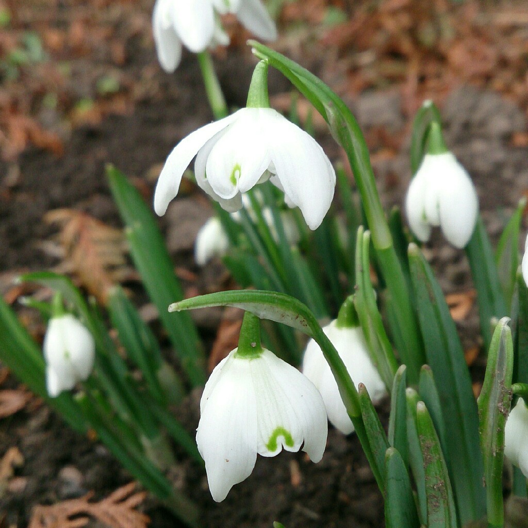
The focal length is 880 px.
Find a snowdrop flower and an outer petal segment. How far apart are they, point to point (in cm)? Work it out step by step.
Snowdrop flower: pixel (257, 415), depth ≈ 13.0 cm
Outer petal segment: pixel (228, 427), depth ≈ 12.9 cm
Difference across the image ≈ 0.4 cm
Depth difference = 13.0 − 12.9 = 0.1 cm
Distance = √(difference across the image² + depth difference²) = √(0.4² + 0.1²) = 0.4 cm
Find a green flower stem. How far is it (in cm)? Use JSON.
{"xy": [367, 194], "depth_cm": 14.6}
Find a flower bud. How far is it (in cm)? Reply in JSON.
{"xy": [66, 353], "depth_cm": 18.3}
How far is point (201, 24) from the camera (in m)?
0.186
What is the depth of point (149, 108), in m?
0.383
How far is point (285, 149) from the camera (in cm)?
13.1
